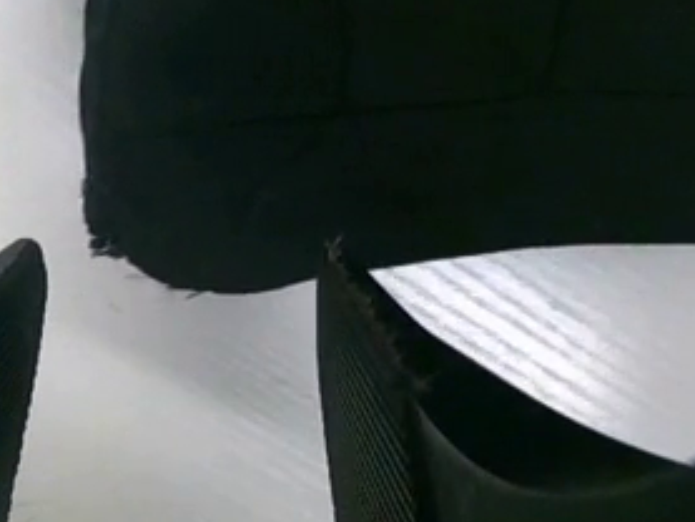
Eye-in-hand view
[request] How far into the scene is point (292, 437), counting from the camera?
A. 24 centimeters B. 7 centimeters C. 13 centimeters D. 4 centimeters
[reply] A. 24 centimeters
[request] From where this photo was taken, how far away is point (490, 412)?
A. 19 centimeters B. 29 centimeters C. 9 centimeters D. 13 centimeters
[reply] C. 9 centimeters
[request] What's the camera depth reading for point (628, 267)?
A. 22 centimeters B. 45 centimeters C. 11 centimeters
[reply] A. 22 centimeters
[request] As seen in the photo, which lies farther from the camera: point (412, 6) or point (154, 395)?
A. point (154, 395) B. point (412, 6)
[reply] A. point (154, 395)
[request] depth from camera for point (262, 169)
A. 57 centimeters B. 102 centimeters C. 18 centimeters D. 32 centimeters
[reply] C. 18 centimeters
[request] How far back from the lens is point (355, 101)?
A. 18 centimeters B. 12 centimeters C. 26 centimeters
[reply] A. 18 centimeters
